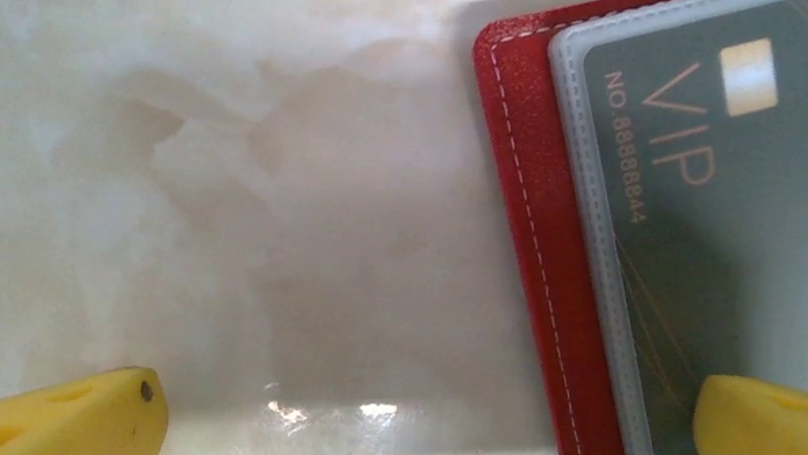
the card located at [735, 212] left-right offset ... 5.2 cm to the right
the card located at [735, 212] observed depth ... 9.1 cm
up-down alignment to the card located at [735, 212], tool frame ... 3.1 cm up
